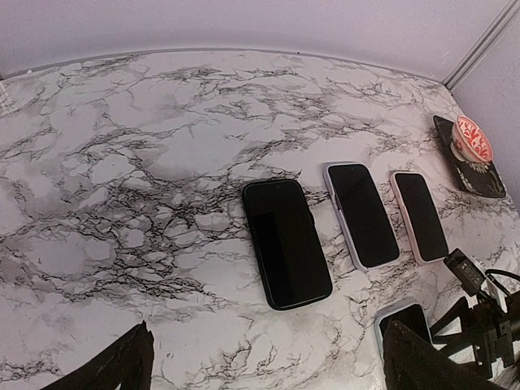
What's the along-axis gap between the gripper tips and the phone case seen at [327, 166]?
About 11.5in, forward only.
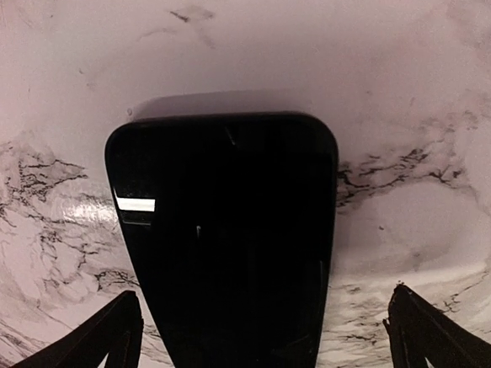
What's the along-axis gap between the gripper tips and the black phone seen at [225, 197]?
About 0.5in, forward only.
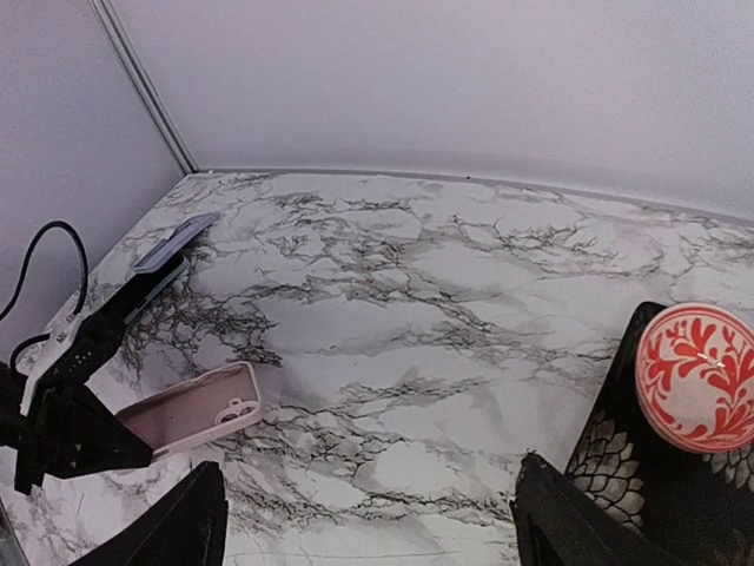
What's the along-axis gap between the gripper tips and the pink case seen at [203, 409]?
About 7.2in, forward only.
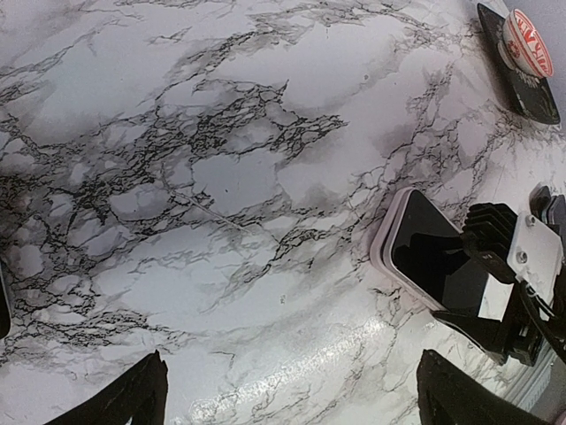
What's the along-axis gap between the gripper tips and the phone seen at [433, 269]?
About 4.7in, forward only.
